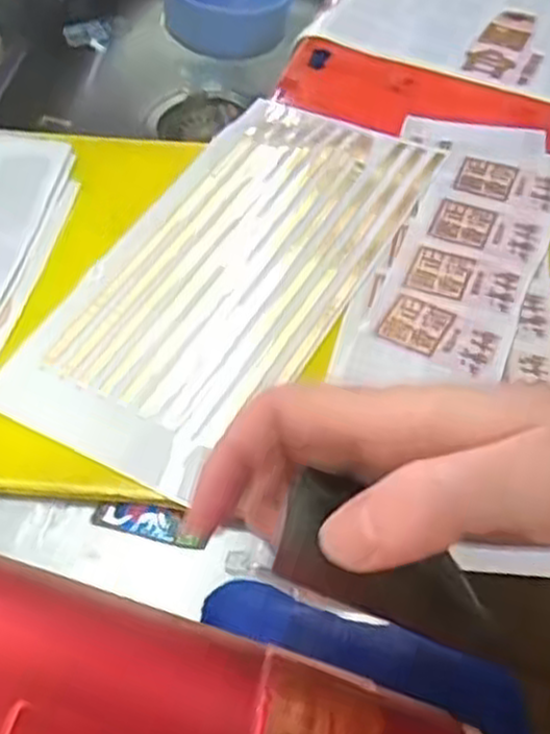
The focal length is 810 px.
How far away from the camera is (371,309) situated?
16.00 inches

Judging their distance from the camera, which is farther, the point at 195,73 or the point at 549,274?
the point at 195,73

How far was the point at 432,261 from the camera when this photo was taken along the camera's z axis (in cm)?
42.6

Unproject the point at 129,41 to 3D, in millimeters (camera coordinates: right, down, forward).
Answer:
(-128, -288, 738)

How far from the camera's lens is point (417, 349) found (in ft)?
1.29

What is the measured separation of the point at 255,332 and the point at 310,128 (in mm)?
149

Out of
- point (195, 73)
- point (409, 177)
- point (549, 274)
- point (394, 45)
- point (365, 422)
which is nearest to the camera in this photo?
point (365, 422)

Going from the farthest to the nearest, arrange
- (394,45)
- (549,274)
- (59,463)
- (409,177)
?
(394,45), (409,177), (549,274), (59,463)

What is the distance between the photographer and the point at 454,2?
608mm

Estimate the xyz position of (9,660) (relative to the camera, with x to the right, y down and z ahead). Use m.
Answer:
(-0.065, 0.072, 0.197)

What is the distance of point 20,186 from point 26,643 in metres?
0.34

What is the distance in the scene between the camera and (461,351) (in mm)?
389

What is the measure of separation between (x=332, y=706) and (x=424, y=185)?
334 millimetres

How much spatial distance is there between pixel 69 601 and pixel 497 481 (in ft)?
0.38

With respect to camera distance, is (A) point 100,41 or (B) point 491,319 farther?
(A) point 100,41

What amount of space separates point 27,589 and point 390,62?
1.477ft

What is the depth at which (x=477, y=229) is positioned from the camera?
1.448ft

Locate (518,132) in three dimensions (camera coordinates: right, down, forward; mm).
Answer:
(149, -143, 500)

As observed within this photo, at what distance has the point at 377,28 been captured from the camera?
1.895ft

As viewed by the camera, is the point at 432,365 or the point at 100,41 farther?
the point at 100,41

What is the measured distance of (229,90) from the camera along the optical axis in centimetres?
70.4

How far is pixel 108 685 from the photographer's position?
199 mm

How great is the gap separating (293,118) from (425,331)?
0.18 metres
